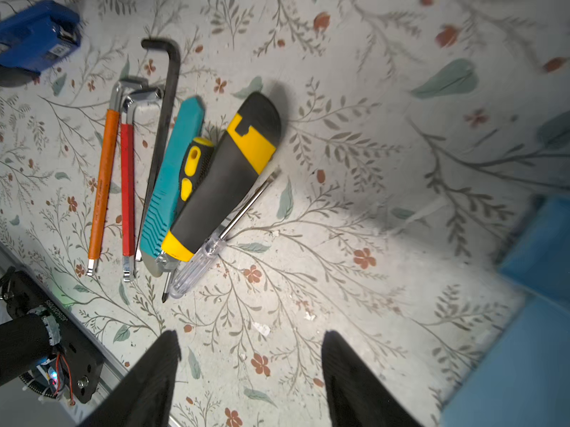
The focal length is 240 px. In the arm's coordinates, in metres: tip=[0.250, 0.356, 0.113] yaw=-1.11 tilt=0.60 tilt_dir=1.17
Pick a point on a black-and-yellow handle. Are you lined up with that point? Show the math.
Black-and-yellow handle: at (247, 146)
Where the gripper would land, going straight down: (301, 273)
Error right in the picture ≈ -0.033 m
Error up in the picture ≈ 0.090 m
Picture right, in the arm's axes = (cos(yaw), sin(yaw)) = (cos(-1.11), sin(-1.11)) = (0.445, -0.896)
Picture up, in the arm's axes = (-sin(yaw), cos(yaw)) = (0.896, 0.445)
Move = error right × picture right + error up × picture up = -0.033 × (0.445, -0.896) + 0.090 × (0.896, 0.445) = (0.066, 0.070) m
Target = tip + move = (0.250, 0.356) + (0.066, 0.070) = (0.316, 0.426) m
Distance to move = √(0.066² + 0.070²) = 0.096 m
Lined up (within 0.02 m)? 0.096 ≥ 0.02, so no
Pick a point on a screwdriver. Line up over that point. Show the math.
Screwdriver: at (188, 276)
Where the gripper would land, going straight down: (301, 273)
Error right in the picture ≈ -0.100 m
Error up in the picture ≈ -0.011 m
Picture right, in the arm's axes = (cos(yaw), sin(yaw)) = (cos(-1.11), sin(-1.11)) = (0.445, -0.896)
Picture up, in the arm's axes = (-sin(yaw), cos(yaw)) = (0.896, 0.445)
Move = error right × picture right + error up × picture up = -0.100 × (0.445, -0.896) + (-0.011) × (0.896, 0.445) = (-0.054, 0.085) m
Target = tip + move = (0.250, 0.356) + (-0.054, 0.085) = (0.196, 0.441) m
Distance to move = √((-0.054)² + 0.085²) = 0.101 m
Lined up already (within 0.02 m)? 0.101 ≥ 0.02, so no
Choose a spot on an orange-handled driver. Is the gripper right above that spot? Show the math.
Orange-handled driver: at (121, 85)
Where the gripper would land, going straight down: (301, 273)
Error right in the picture ≈ -0.178 m
Error up in the picture ≈ 0.162 m
Picture right, in the arm's axes = (cos(yaw), sin(yaw)) = (cos(-1.11), sin(-1.11)) = (0.445, -0.896)
Picture up, in the arm's axes = (-sin(yaw), cos(yaw)) = (0.896, 0.445)
Move = error right × picture right + error up × picture up = -0.178 × (0.445, -0.896) + 0.162 × (0.896, 0.445) = (0.066, 0.232) m
Target = tip + move = (0.250, 0.356) + (0.066, 0.232) = (0.316, 0.588) m
Distance to move = √(0.066² + 0.232²) = 0.241 m
Lined up (within 0.02 m)? 0.241 ≥ 0.02, so no
